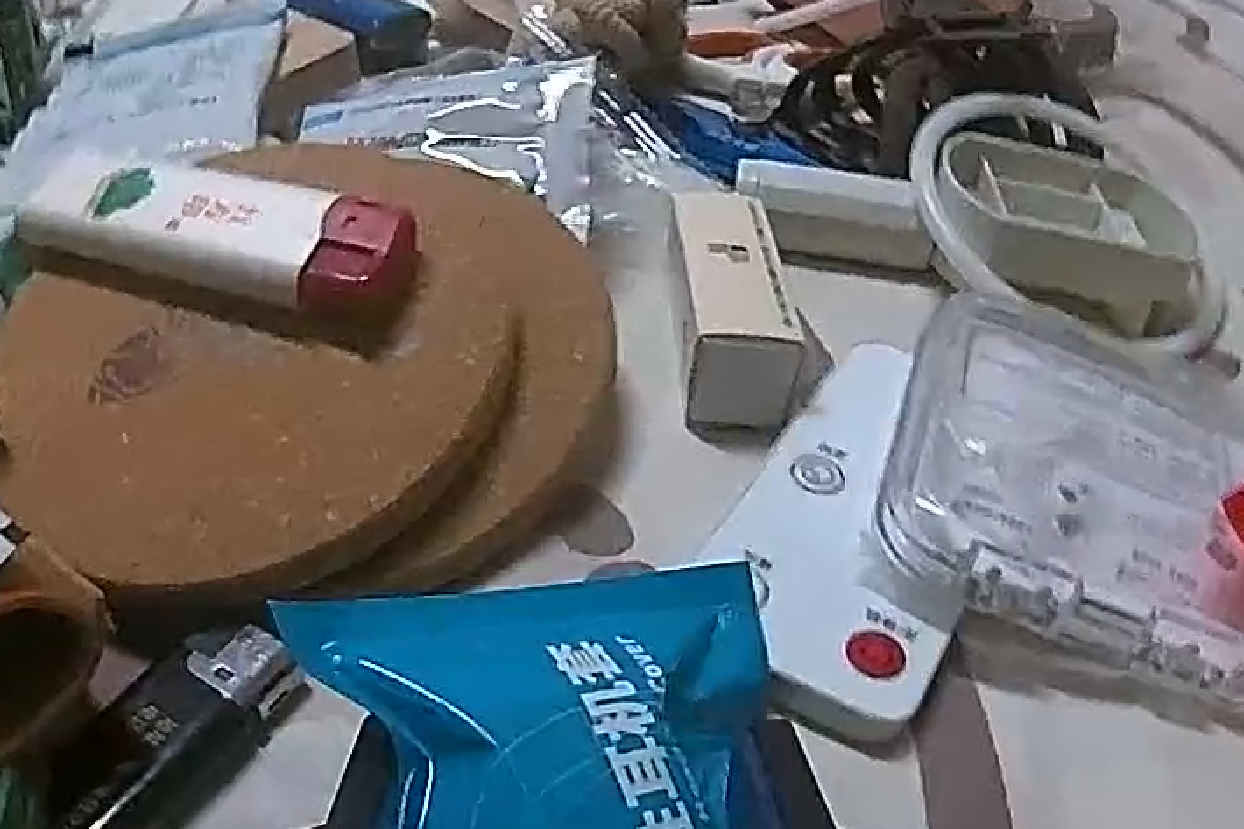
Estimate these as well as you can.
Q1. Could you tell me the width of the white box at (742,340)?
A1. approximately 1.9 cm

